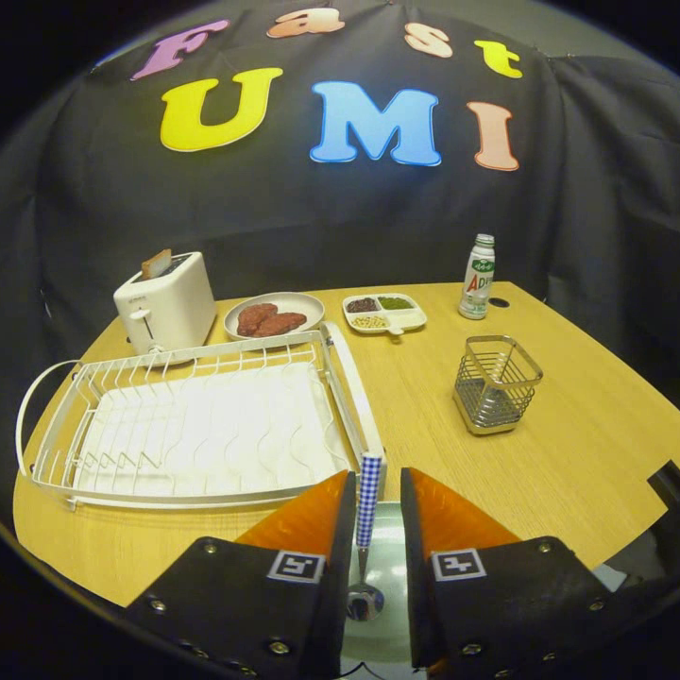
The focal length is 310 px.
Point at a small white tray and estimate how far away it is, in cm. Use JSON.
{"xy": [406, 319], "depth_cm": 58.2}
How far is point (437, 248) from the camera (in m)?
0.794
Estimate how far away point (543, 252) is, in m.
0.894
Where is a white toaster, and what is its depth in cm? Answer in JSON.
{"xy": [167, 303], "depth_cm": 37.9}
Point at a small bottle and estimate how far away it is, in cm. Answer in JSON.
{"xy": [482, 261], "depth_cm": 54.6}
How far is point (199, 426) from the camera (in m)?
0.335
